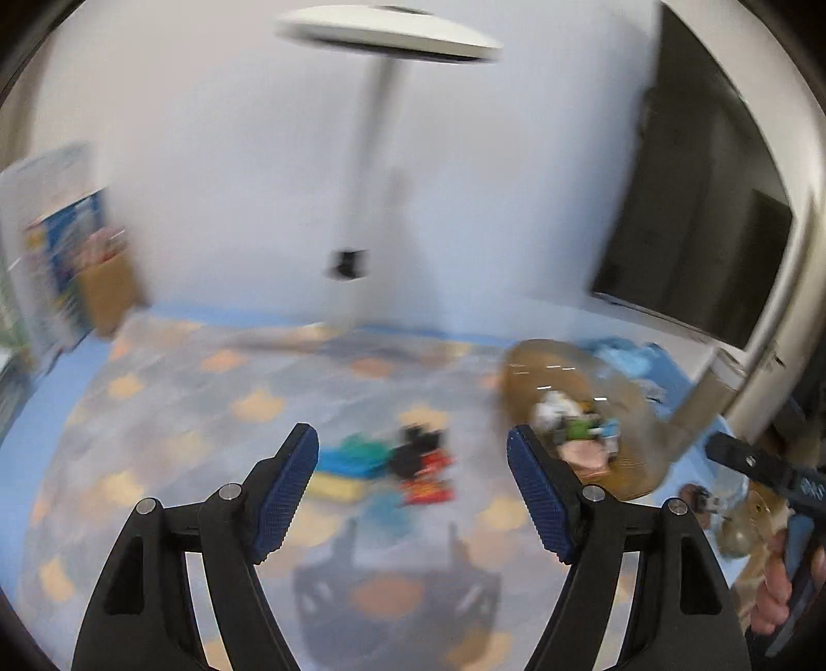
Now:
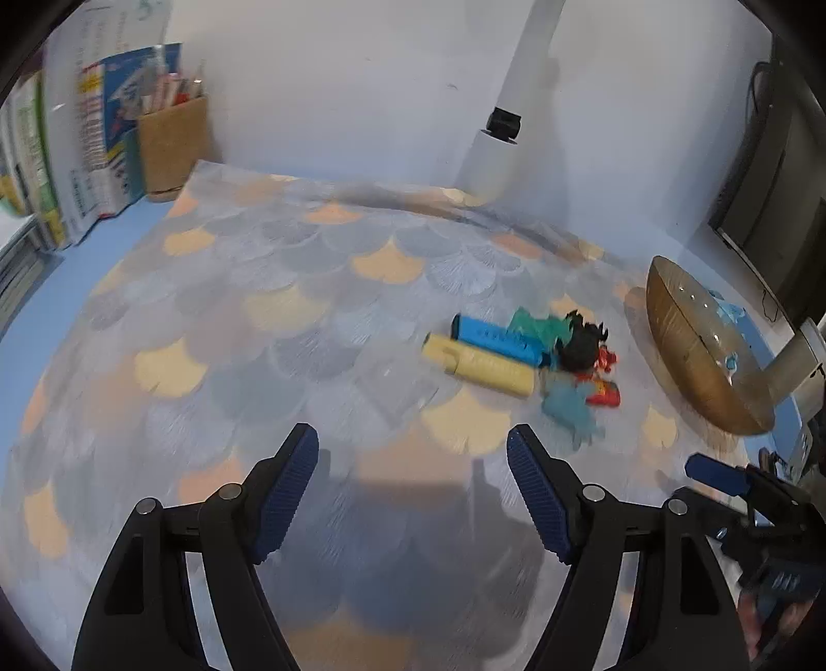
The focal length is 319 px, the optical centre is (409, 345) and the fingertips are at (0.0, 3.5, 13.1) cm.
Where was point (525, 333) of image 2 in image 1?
[354, 454]
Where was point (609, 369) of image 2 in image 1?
[444, 470]
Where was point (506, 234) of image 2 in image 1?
[362, 358]
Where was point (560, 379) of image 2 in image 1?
[389, 486]
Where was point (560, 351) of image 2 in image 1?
[391, 463]
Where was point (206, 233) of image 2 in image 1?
[137, 379]
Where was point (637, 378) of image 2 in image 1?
[485, 468]
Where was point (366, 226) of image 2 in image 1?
[248, 370]
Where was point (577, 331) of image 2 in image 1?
[409, 444]
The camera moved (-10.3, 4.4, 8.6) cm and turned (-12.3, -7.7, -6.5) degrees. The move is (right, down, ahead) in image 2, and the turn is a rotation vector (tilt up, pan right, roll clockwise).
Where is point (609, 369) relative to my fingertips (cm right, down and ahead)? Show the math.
Same point in image 1: (444, 470)
Lens distortion: too large to triangulate
Depth by eye ≈ 22.2 cm
Right of the camera ≈ 16.3 cm
Down from the camera ≈ 2.0 cm
Offset = (right, down, depth) − fingertips = (16.3, 2.0, 22.2) − (0.0, 3.5, 13.1) = (16.3, -1.5, 9.1) cm
Would closing now pinch that exact spot? no
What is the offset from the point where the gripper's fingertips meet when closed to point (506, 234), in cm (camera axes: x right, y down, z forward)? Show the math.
Same point in image 1: (362, 358)
Lens distortion: too large to triangulate
Depth by eye ≈ 31.0 cm
Right of the camera ≈ 10.2 cm
Down from the camera ≈ -11.6 cm
Offset = (right, down, depth) − fingertips = (10.2, -11.6, 31.0) − (0.0, 3.5, 13.1) = (10.2, -15.1, 17.9) cm
Would closing now pinch that exact spot? no
